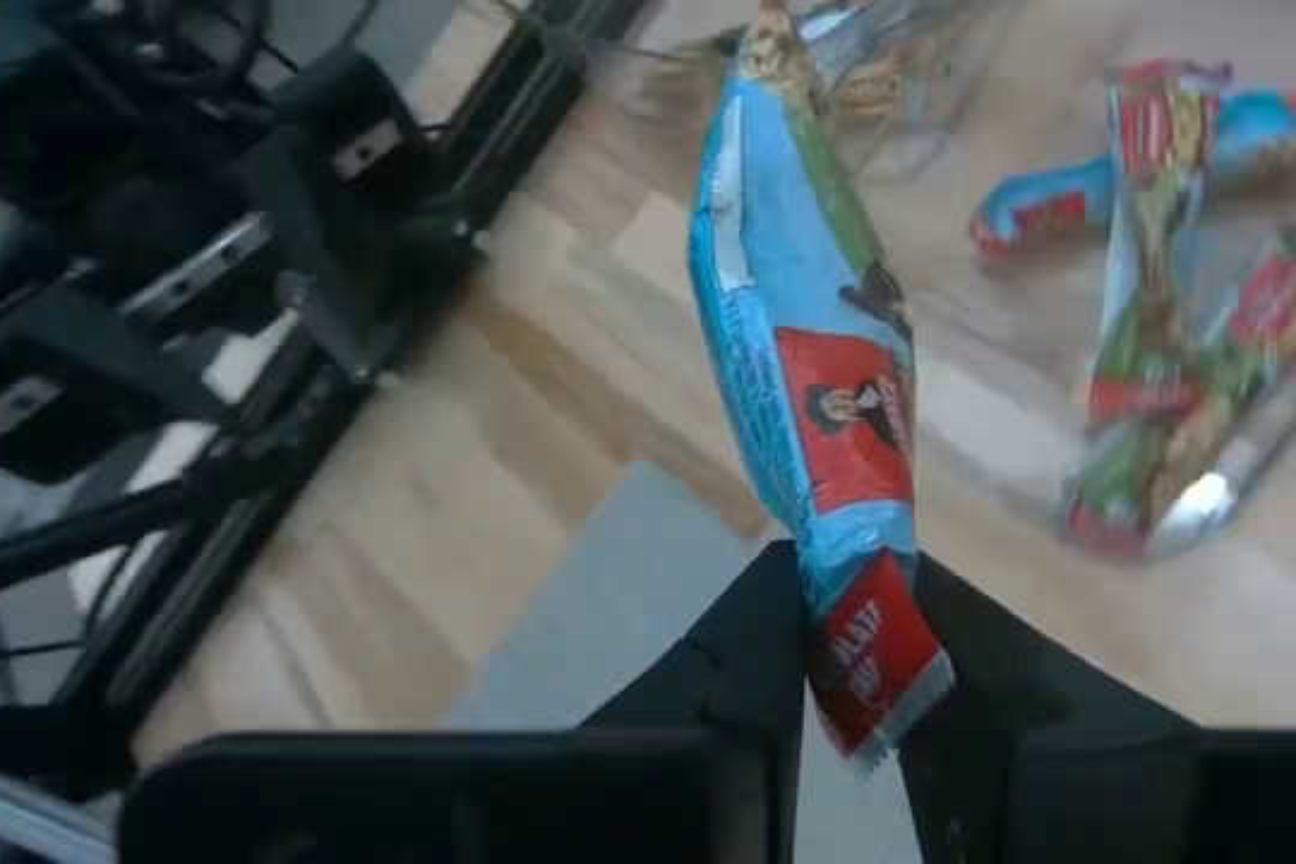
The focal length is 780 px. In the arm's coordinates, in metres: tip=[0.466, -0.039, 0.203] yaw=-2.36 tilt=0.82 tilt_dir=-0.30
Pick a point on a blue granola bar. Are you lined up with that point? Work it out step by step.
Blue granola bar: at (793, 363)
Spot straight below the gripper: (835, 565)
Offset right in the picture ≈ 0.006 m (measured in the arm's xy plane; from this camera angle, the point appears left of the landing spot)
Offset up in the picture ≈ 0.020 m
Picture right, in the arm's axes = (cos(yaw), sin(yaw)) = (cos(-2.36), sin(-2.36)) = (-0.710, -0.704)
Picture up, in the arm's axes = (-sin(yaw), cos(yaw)) = (0.704, -0.710)
Move = offset right × picture right + offset up × picture up = 0.006 × (-0.710, -0.704) + 0.020 × (0.704, -0.710) = (0.010, -0.018) m
Target = tip + move = (0.466, -0.039) + (0.010, -0.018) = (0.476, -0.057) m
Distance to move = √(0.010² + (-0.018)²) = 0.021 m
Lined up (within 0.02 m)? 0.021 ≥ 0.02, so no
